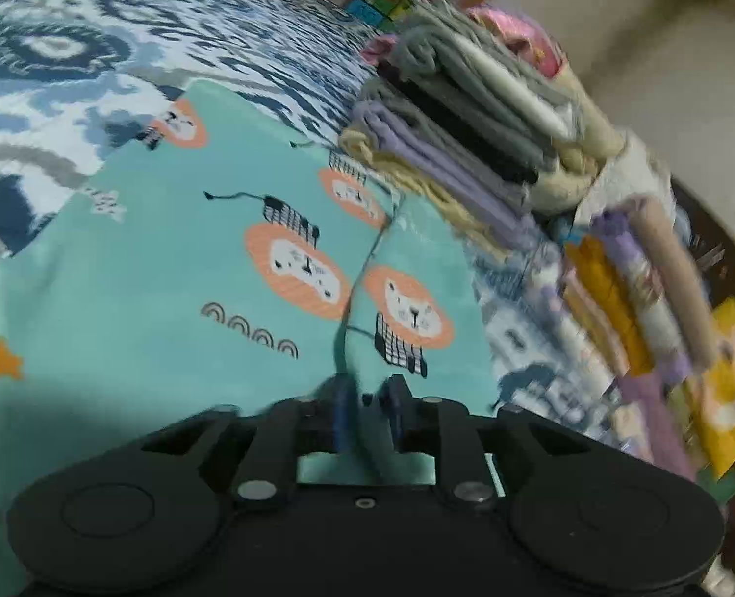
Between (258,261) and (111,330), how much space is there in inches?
3.19

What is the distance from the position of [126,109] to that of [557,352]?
19.82 inches

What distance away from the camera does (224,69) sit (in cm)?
28.4

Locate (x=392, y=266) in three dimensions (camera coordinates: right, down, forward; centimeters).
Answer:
(1.5, -1.9, 22.0)

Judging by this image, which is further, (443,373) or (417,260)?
(417,260)

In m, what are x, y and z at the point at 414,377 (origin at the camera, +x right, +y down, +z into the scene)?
(0.022, 0.037, 0.171)

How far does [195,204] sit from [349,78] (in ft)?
1.892

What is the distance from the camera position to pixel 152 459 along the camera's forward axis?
0.060 m

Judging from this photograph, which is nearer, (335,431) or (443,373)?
(335,431)

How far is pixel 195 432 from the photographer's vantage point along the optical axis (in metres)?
0.080

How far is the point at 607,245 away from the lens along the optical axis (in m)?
0.381

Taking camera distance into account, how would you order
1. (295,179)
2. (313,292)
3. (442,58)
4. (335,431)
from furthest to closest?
(442,58) → (295,179) → (313,292) → (335,431)

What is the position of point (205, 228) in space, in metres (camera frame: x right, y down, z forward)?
(-0.075, -0.032, 0.156)

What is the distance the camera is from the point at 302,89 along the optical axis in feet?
1.219

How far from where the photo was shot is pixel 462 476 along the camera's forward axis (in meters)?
0.063

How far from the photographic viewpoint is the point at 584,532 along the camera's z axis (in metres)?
0.043

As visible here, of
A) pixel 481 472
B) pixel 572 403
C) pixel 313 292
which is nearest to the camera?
pixel 481 472

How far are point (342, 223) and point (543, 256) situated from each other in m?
0.378

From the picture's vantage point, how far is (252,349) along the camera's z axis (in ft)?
0.451

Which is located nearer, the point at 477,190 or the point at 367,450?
the point at 367,450

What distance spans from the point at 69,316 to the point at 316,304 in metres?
0.114

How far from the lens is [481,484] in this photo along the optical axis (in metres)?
0.060

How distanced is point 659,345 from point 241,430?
18.99 inches
